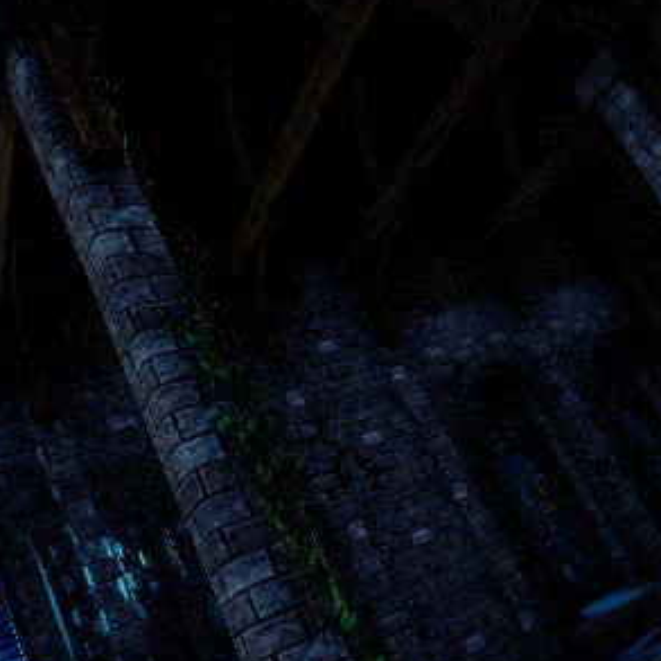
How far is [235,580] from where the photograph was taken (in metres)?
4.04

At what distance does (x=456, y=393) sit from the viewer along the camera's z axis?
35.7 feet

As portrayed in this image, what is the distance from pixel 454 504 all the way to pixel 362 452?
1.52 m

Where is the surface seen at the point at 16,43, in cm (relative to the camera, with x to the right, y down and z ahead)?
(-227, -203, 565)

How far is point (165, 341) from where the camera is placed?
4.71 metres

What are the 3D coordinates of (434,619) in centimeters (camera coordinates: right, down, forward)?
(131, 365, 864)

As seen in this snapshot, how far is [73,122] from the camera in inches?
206

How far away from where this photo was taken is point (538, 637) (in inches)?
356

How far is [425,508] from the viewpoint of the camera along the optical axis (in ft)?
31.3

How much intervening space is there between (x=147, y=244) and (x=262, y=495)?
1.93m

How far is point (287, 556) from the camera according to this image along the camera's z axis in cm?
392

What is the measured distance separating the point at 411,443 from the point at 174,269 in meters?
5.78

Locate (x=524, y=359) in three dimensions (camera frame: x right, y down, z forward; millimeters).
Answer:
(3251, 548, 12082)

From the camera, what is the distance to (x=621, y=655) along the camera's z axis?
30.7 ft

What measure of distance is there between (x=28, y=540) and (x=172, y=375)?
3876 mm

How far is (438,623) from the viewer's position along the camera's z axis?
863 centimetres

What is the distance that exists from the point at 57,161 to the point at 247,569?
3.16m
